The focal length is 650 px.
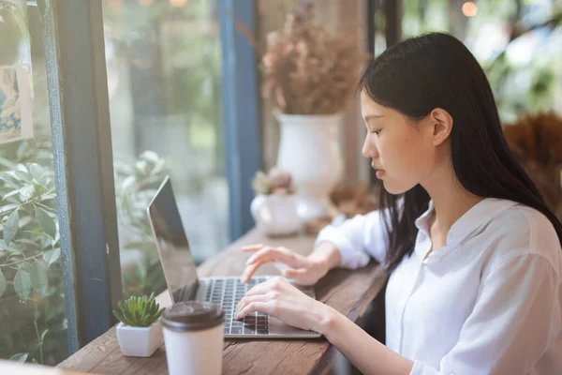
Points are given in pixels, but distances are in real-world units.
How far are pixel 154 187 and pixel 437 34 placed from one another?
83 centimetres

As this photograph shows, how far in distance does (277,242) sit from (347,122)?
108cm

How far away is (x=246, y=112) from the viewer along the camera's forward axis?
2434 millimetres

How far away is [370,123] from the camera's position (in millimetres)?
1372

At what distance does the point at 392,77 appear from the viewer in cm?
133

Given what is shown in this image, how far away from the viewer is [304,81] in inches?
84.9

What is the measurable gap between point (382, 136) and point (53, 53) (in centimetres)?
66

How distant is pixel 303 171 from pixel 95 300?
107 centimetres

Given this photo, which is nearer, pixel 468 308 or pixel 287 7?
pixel 468 308

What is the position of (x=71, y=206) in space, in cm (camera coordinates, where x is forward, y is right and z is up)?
(128, -41, -4)

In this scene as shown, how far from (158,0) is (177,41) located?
0.50ft

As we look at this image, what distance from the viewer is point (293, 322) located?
1.24 meters

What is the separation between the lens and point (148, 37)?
1.93 meters

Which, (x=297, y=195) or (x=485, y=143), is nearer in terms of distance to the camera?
(x=485, y=143)

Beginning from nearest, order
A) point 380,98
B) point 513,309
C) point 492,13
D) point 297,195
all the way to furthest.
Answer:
1. point 513,309
2. point 380,98
3. point 297,195
4. point 492,13

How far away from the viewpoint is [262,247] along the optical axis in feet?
5.19

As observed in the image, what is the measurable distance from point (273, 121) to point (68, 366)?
1586mm

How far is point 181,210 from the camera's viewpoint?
7.13 feet

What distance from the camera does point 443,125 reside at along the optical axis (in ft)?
4.27

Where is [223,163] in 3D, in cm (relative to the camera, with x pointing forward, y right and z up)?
(249, -22, 9)

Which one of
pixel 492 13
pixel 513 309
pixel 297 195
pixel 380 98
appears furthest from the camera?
pixel 492 13

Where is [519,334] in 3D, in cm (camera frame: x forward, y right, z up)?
(113, 41, -25)

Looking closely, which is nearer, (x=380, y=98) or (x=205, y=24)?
(x=380, y=98)
